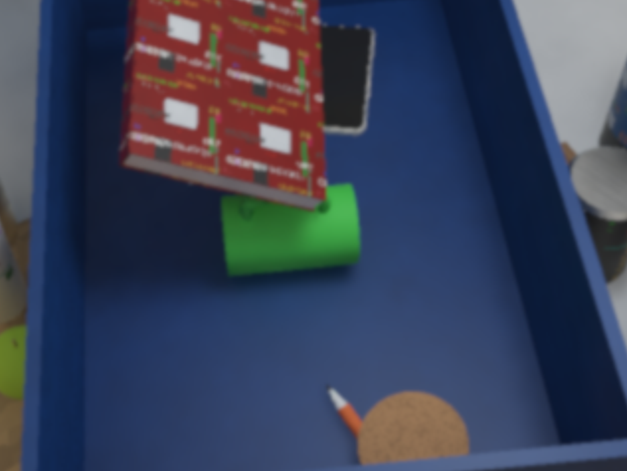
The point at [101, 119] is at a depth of 103.5 cm.
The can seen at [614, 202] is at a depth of 85.0 cm.
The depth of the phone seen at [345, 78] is 105.4 cm.
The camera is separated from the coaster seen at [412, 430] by 82.9 cm.
